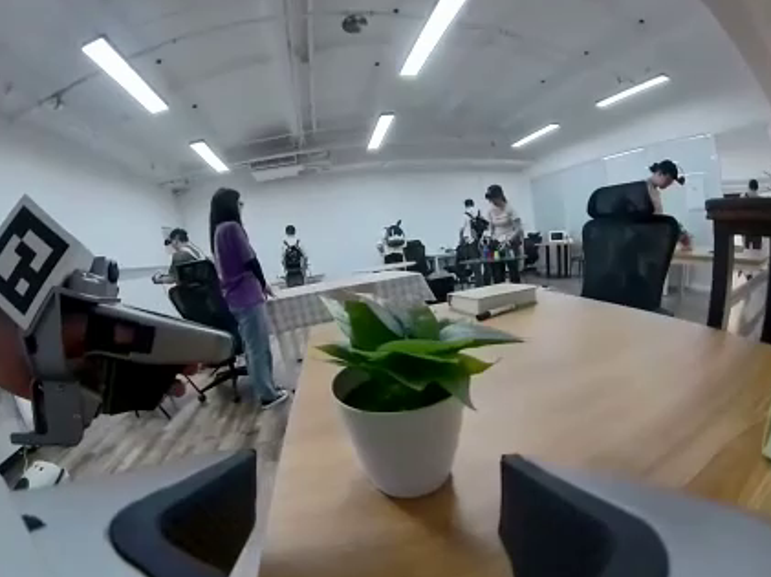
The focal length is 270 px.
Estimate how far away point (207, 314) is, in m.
1.94
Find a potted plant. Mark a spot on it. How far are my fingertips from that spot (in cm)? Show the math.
Where the fingertips would meet: pixel (360, 453), depth ≈ 10.7 cm
Potted plant: pixel (412, 425), depth ≈ 17.5 cm
Forward = object depth − fingertip depth = 17.5 − 10.7 = 6.8 cm
Right of the fingertips ≈ 3.0 cm
Down from the fingertips ≈ 1.4 cm
Straight-line distance = √(forward² + right² + down²) = √(6.8² + 3.0² + 1.4²) = 7.6 cm
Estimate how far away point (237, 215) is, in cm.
172.7
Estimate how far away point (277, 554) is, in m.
0.16
